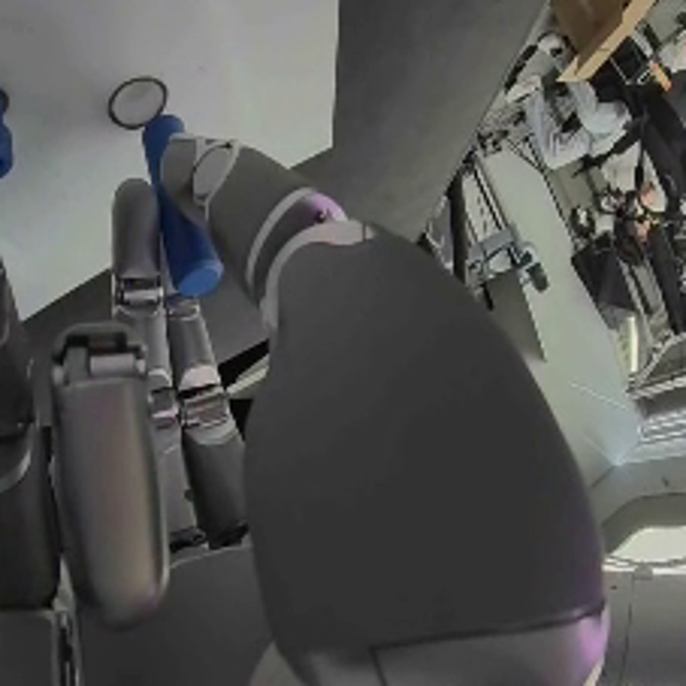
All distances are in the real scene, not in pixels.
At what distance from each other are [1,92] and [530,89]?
2.943 m

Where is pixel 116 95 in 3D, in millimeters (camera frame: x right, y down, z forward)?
(-72, -65, 108)

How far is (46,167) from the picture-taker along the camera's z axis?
0.115 metres

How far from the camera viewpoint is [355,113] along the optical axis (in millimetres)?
218

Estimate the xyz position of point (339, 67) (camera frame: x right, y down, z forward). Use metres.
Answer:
(0.001, -0.105, 0.177)

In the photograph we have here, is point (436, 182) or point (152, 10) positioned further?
point (436, 182)

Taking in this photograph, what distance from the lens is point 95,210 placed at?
15.3cm

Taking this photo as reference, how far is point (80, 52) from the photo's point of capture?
8.7cm

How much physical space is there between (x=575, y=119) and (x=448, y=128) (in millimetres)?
2546

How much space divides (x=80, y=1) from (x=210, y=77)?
0.195ft

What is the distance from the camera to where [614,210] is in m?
2.581

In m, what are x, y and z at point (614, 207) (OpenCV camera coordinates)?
(2.007, -0.741, 2.574)

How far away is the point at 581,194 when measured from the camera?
278.3 centimetres

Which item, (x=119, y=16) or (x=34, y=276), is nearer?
(x=119, y=16)

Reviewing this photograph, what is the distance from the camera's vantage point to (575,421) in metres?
3.086

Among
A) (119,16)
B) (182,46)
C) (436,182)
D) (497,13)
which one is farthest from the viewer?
(436,182)

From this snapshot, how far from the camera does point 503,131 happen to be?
2651 mm

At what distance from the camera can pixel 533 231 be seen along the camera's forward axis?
2925mm

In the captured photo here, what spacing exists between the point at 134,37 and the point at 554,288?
3.368 m

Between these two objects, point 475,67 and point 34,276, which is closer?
point 34,276

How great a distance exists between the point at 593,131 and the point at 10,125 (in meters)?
2.655

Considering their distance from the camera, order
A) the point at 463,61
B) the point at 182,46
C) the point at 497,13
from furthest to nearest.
the point at 463,61 > the point at 497,13 > the point at 182,46

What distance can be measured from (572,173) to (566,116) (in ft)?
1.857
